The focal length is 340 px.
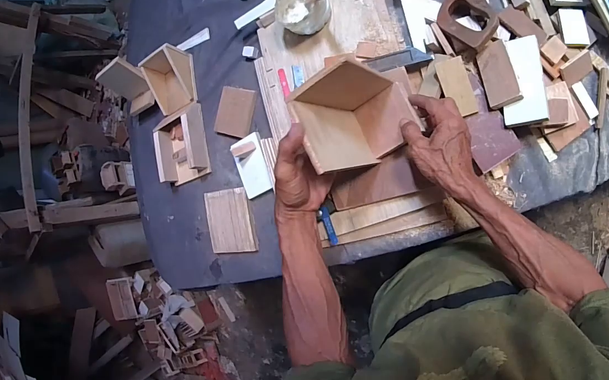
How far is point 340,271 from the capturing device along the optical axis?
4.743 ft

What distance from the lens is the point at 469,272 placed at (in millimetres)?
393

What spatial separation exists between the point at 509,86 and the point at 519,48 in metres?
0.069

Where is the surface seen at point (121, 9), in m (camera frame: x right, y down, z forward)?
(-1.783, -1.457, 2.447)

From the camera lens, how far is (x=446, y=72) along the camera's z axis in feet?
1.419

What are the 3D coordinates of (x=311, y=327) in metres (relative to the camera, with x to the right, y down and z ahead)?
(0.000, 0.165, 0.388)

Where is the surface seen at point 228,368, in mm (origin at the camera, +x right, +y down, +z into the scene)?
(-563, 1154, 1980)

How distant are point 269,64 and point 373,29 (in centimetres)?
19.8

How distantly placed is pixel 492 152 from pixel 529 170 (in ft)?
0.259

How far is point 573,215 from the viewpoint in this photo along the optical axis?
986 mm

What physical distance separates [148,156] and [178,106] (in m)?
0.166

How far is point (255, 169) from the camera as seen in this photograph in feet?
2.071

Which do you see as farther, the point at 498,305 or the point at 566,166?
the point at 566,166

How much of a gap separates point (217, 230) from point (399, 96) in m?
0.448

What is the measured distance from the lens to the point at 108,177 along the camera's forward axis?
77.06 inches

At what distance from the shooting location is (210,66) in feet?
2.298

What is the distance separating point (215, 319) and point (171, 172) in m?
1.418

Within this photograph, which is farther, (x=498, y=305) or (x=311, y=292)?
(x=311, y=292)

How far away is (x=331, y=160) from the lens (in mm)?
373

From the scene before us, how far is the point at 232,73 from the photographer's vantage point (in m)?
0.666
